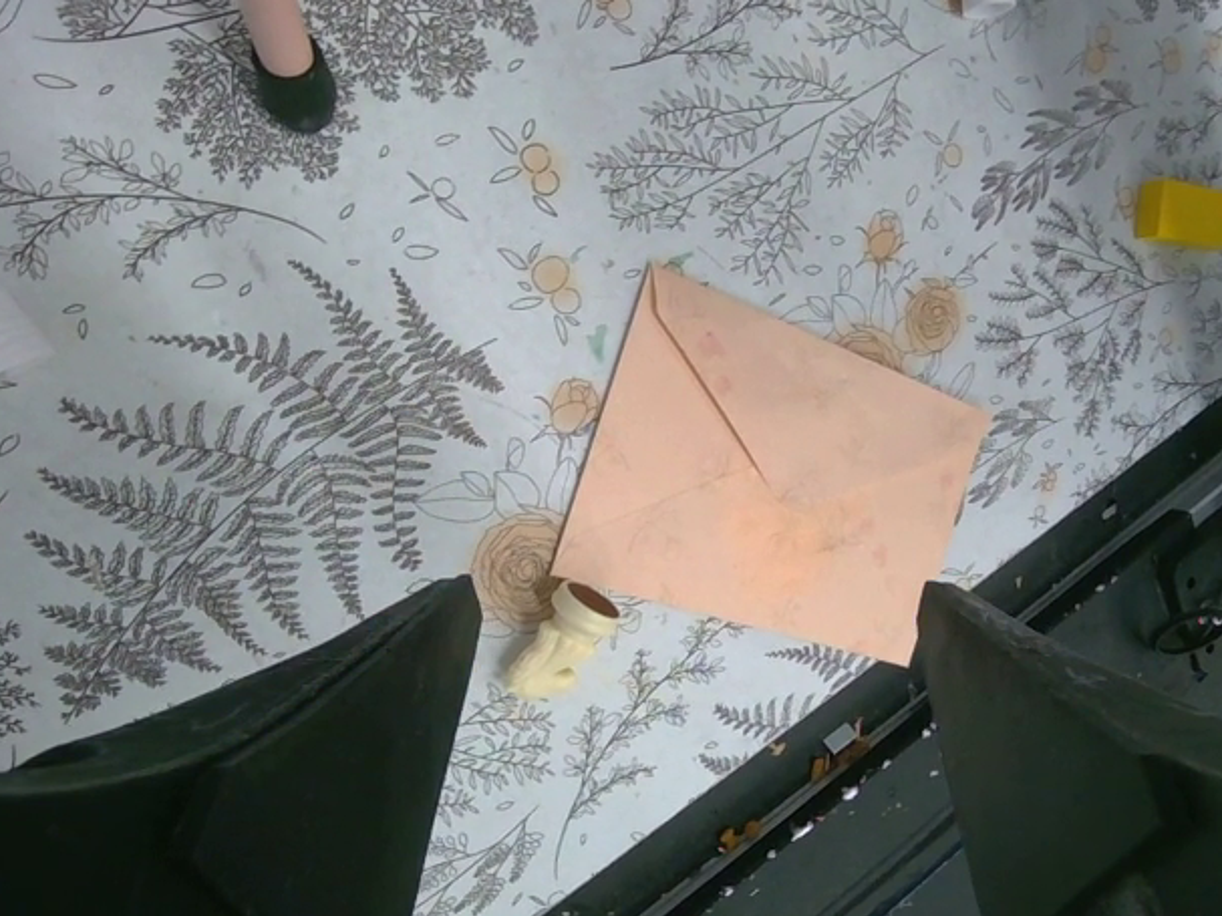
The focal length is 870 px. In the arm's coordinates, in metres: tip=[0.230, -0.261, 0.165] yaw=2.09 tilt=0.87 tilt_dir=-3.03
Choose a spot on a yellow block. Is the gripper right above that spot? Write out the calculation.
Yellow block: pixel (1184, 212)
Going straight down, the gripper lands at: (503, 508)
Gap right in the image ≈ 0.303 m
Gap up in the image ≈ 0.123 m
Image right, in the arm's axes = (cos(yaw), sin(yaw)) = (cos(2.09), sin(2.09)) = (-0.496, 0.868)
Image up, in the arm's axes = (-sin(yaw), cos(yaw)) = (-0.868, -0.496)
Move = gap right · image right + gap up · image up = 0.303 · (-0.496, 0.868) + 0.123 · (-0.868, -0.496) = (-0.257, 0.202) m
Target = tip + move = (0.230, -0.261) + (-0.257, 0.202) = (-0.027, -0.059) m
Length of the move = √((-0.257)² + 0.202²) = 0.327 m
Lined up (within 0.02 m)? 0.327 ≥ 0.02, so no
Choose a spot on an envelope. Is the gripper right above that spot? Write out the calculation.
Envelope: pixel (776, 464)
Going straight down, the gripper lands at: (503, 508)
Gap right in the image ≈ 0.101 m
Gap up in the image ≈ 0.012 m
Image right, in the arm's axes = (cos(yaw), sin(yaw)) = (cos(2.09), sin(2.09)) = (-0.496, 0.868)
Image up, in the arm's axes = (-sin(yaw), cos(yaw)) = (-0.868, -0.496)
Move = gap right · image right + gap up · image up = 0.101 · (-0.496, 0.868) + 0.012 · (-0.868, -0.496) = (-0.061, 0.082) m
Target = tip + move = (0.230, -0.261) + (-0.061, 0.082) = (0.169, -0.179) m
Length of the move = √((-0.061)² + 0.082²) = 0.102 m
Lined up (within 0.02 m)? 0.102 ≥ 0.02, so no
